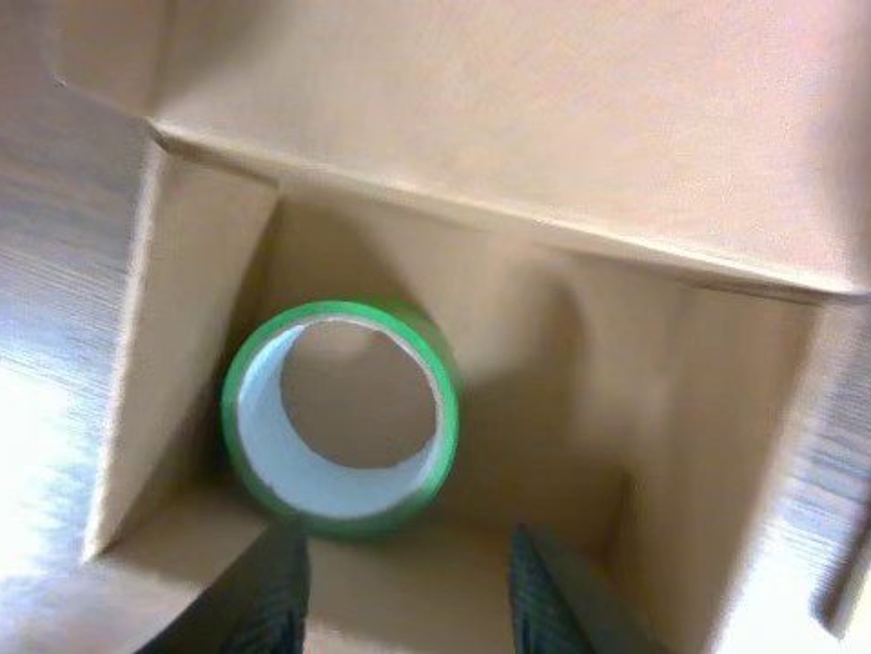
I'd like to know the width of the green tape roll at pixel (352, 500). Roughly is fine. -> Approximately 91 mm.
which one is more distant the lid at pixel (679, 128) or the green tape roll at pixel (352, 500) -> I think the green tape roll.
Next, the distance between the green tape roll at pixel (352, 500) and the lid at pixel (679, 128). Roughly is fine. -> The distance is about 179 mm.
